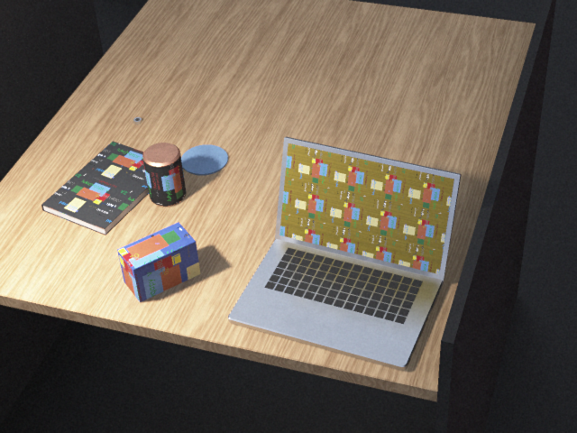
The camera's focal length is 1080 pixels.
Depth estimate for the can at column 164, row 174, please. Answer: 6.9 ft.
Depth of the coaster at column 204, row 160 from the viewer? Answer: 7.4 ft.
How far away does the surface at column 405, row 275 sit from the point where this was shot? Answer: 6.4 ft.
